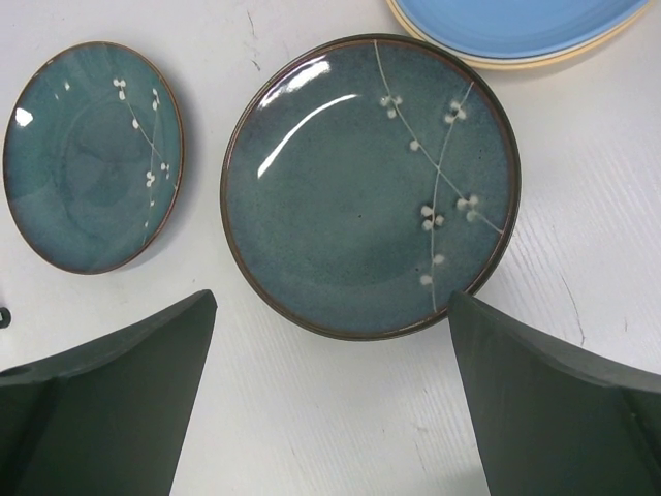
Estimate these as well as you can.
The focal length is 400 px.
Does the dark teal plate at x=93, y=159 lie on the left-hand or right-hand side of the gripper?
left
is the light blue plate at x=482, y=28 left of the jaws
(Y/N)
N
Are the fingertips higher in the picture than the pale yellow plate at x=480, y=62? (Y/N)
N
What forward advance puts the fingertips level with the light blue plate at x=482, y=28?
around 219 millimeters
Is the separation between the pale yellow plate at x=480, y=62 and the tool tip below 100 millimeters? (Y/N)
N
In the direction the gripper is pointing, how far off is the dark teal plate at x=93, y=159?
around 238 millimeters
